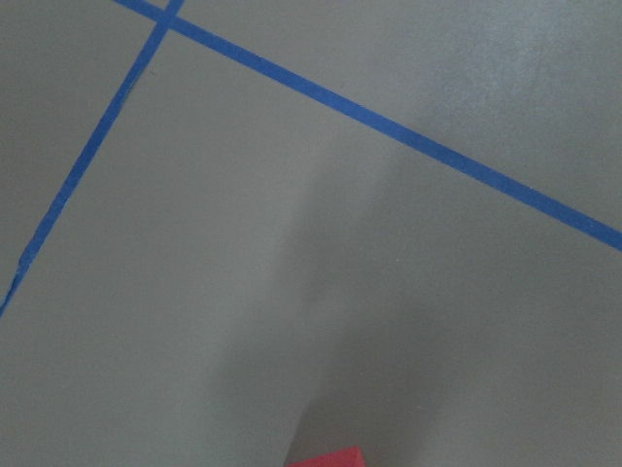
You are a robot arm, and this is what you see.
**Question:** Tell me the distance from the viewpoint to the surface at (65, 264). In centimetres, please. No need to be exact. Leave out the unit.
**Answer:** 31

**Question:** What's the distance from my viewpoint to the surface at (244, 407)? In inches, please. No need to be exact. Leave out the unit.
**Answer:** 11

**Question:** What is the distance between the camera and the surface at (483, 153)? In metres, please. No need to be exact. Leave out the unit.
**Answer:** 0.28

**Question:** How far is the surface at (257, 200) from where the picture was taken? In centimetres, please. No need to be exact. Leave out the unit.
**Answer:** 30

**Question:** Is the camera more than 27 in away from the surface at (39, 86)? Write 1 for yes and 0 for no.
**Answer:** 0

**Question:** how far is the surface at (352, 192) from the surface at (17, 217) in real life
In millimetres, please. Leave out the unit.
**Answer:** 237

